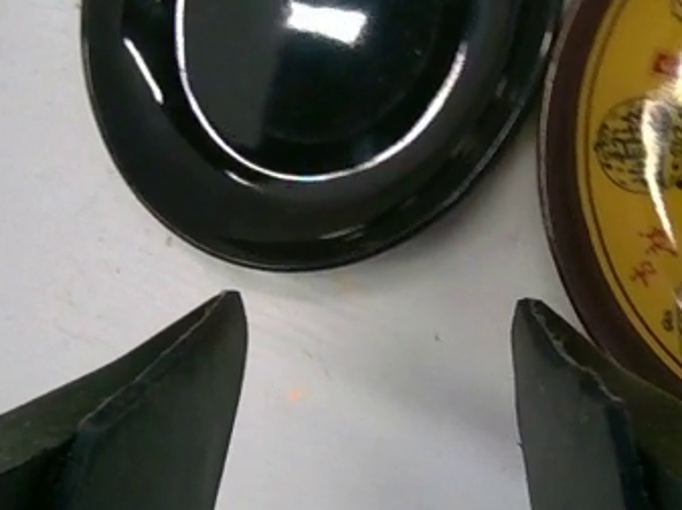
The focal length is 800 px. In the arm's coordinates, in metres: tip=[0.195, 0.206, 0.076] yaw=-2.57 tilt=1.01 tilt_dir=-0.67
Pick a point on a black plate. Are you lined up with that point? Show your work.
Black plate: at (322, 1)
Spot straight below the gripper: (493, 305)
Offset right in the picture ≈ -0.049 m
Offset up in the picture ≈ 0.084 m
Picture right, in the arm's axes = (cos(yaw), sin(yaw)) = (cos(-2.57), sin(-2.57)) = (-0.841, -0.541)
Picture up, in the arm's axes = (-sin(yaw), cos(yaw)) = (0.541, -0.841)
Move = offset right * picture right + offset up * picture up = -0.049 * (-0.841, -0.541) + 0.084 * (0.541, -0.841) = (0.087, -0.044) m
New position = tip + move = (0.195, 0.206) + (0.087, -0.044) = (0.282, 0.162) m
Distance to move = sqrt(0.087^2 + (-0.044)^2) = 0.097 m
Lined up (within 0.02 m)? 0.097 >= 0.02, so no
